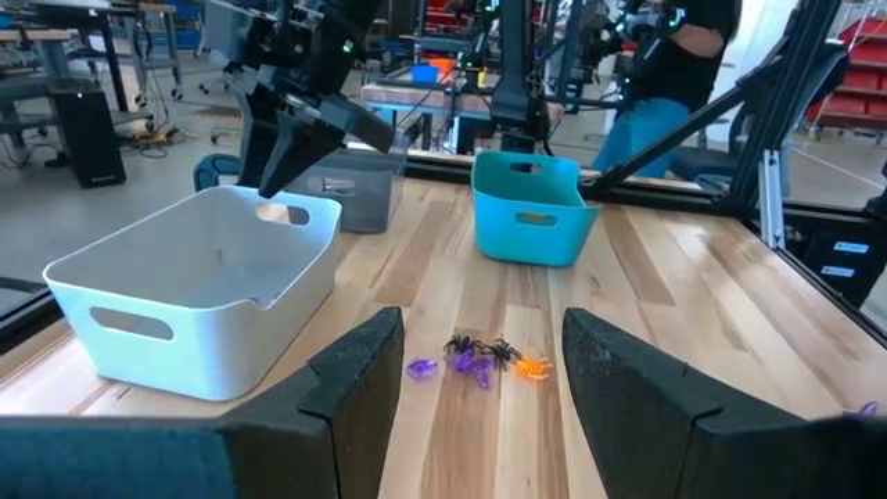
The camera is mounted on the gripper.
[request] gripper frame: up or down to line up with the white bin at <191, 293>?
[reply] Down.
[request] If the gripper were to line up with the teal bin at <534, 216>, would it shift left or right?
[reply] Right.
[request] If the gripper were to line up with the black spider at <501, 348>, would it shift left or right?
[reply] Right.
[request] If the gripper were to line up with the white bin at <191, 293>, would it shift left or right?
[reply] Left.
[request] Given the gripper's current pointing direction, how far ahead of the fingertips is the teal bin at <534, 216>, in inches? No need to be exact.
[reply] 15 in.
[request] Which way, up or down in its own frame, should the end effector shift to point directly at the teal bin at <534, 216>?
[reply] Down.
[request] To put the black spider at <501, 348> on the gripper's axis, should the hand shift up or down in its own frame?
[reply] Down.
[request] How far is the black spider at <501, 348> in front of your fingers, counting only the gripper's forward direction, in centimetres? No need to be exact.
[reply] 23 cm.
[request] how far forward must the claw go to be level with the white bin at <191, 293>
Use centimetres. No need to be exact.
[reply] 28 cm.
